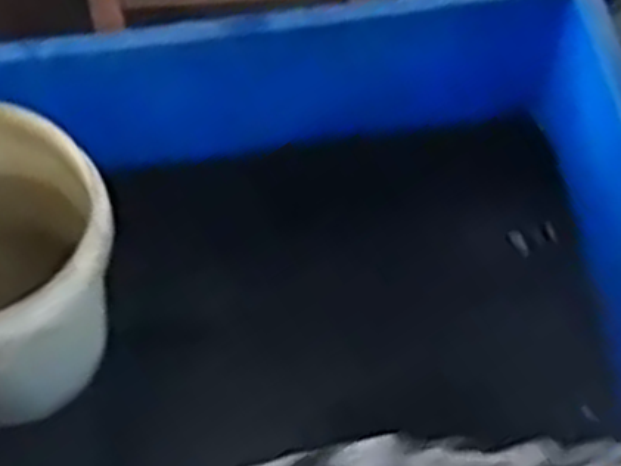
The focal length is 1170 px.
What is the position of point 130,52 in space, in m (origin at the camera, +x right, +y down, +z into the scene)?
(-0.114, -0.115, 0.738)

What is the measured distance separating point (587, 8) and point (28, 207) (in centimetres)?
37.8

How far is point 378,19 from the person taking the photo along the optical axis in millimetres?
753

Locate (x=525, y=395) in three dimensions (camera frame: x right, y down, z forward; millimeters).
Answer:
(133, 101, 739)

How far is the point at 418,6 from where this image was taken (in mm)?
757

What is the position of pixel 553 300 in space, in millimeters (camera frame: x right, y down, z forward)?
(161, 45, 792)

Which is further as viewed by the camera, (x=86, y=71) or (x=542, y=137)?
(x=542, y=137)

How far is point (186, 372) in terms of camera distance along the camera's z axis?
2.458 feet

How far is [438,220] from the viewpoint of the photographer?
0.780 m

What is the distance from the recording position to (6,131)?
0.693 m

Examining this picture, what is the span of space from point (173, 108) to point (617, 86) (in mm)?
281

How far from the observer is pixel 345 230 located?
0.744 metres

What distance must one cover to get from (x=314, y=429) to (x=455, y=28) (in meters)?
0.273

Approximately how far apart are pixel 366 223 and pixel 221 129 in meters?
0.121

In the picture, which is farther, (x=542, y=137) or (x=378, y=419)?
(x=542, y=137)

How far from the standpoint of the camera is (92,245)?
651 millimetres

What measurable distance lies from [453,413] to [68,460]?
248 mm

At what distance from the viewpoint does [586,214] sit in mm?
779

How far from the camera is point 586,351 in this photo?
774mm

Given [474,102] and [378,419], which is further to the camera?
[474,102]

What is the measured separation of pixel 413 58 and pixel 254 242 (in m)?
0.167
